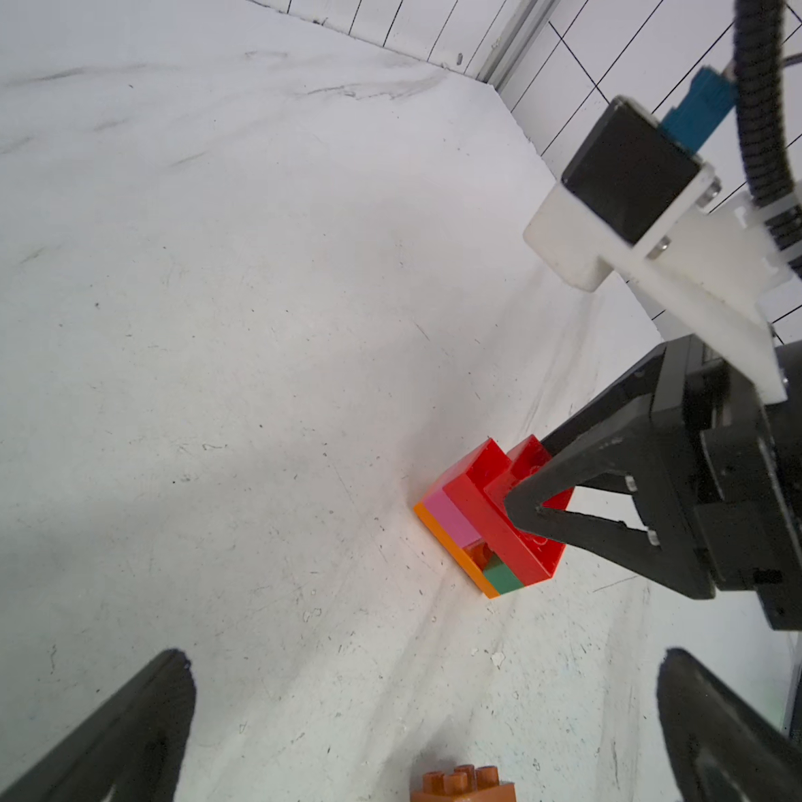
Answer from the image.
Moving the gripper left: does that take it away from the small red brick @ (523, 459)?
yes
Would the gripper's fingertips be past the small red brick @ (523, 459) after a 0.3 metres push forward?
yes
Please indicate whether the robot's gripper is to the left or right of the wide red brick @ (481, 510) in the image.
left
